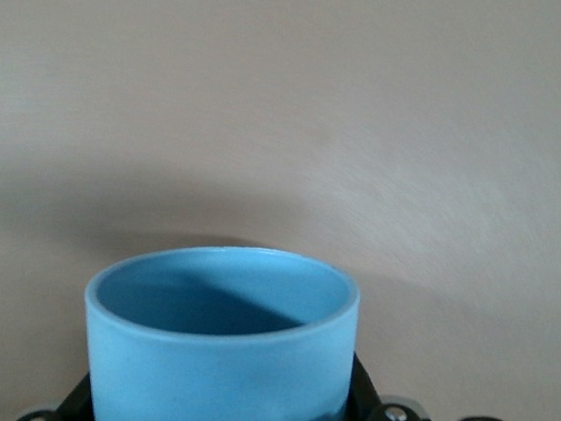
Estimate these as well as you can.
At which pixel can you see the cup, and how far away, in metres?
(x=223, y=376), 0.092 m
